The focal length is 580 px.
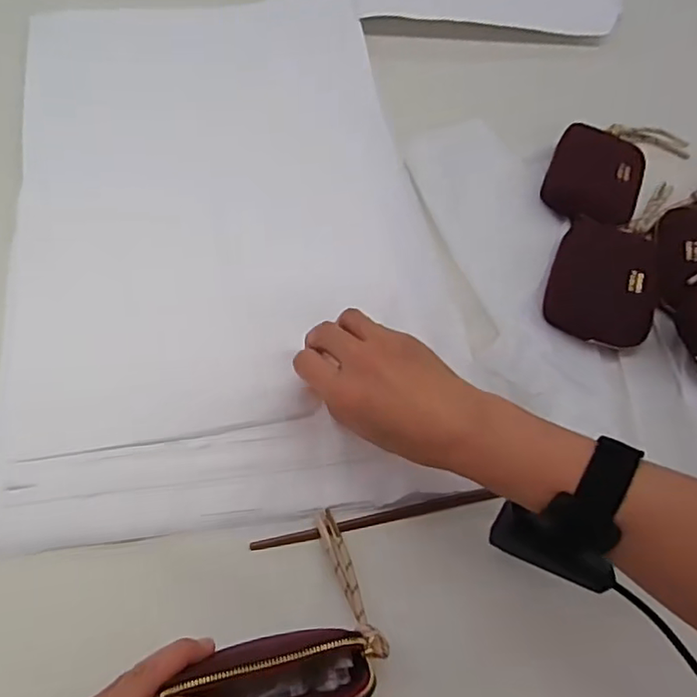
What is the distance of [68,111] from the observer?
540 mm

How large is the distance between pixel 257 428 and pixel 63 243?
0.818 feet

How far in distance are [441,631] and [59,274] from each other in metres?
0.41

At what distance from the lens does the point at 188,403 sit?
0.43 meters

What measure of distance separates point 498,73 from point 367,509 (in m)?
0.45

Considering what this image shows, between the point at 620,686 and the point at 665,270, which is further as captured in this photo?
the point at 665,270

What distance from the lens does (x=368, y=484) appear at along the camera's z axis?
1.389 ft

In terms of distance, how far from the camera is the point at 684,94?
0.72 metres

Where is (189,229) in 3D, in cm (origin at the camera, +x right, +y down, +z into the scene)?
(-15.8, -11.6, 54.4)

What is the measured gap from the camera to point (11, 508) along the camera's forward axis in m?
0.36

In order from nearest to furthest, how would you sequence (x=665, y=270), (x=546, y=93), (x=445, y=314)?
(x=445, y=314) < (x=665, y=270) < (x=546, y=93)

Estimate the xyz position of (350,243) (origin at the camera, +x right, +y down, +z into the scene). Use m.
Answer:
(-0.003, -0.097, 0.535)

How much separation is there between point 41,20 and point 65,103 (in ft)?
0.37

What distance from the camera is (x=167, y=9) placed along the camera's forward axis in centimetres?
63.0

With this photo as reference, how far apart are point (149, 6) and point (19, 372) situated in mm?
466

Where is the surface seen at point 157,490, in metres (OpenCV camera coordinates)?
(-0.141, 0.103, 0.402)

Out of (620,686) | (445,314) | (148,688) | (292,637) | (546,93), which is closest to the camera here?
(148,688)

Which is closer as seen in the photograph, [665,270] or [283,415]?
[283,415]

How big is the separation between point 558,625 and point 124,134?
566mm

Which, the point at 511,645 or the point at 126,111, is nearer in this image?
the point at 511,645

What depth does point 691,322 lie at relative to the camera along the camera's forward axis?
1.673ft

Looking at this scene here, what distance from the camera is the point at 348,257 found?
529 mm

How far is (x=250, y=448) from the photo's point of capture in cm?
42.1
